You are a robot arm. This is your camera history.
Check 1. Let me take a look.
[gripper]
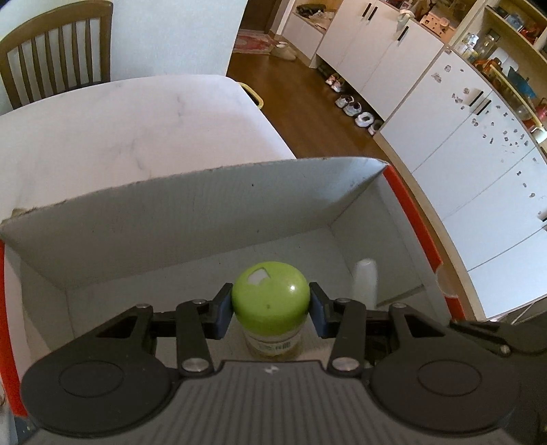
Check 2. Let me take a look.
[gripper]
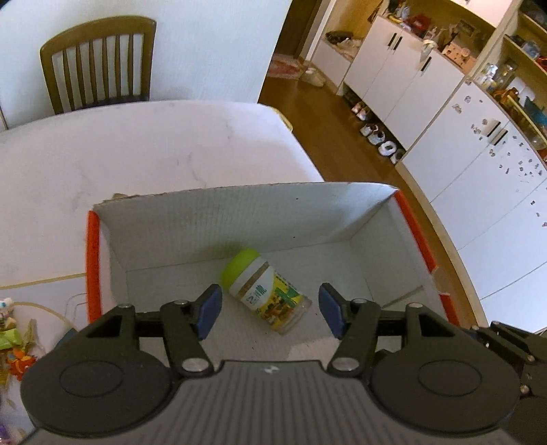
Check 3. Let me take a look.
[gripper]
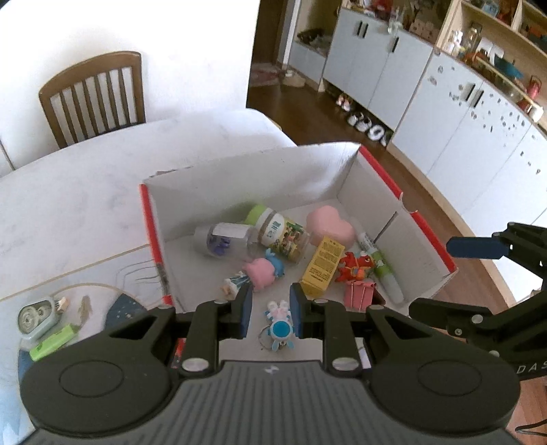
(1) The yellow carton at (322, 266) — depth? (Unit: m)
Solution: 0.3
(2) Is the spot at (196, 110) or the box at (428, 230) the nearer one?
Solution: box at (428, 230)
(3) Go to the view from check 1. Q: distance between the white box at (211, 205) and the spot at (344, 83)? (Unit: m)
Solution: 2.2
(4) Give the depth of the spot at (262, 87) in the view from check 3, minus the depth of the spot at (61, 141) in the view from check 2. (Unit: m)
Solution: 2.0
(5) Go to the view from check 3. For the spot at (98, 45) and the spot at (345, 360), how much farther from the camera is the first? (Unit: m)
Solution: 0.6
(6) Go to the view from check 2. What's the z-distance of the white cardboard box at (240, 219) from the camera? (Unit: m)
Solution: 0.2
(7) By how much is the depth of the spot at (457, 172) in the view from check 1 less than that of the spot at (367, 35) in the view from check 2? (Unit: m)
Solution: 0.4
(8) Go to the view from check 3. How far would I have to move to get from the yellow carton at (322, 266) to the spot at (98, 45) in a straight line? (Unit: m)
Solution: 1.1
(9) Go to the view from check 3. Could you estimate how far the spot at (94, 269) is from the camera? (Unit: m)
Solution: 0.3
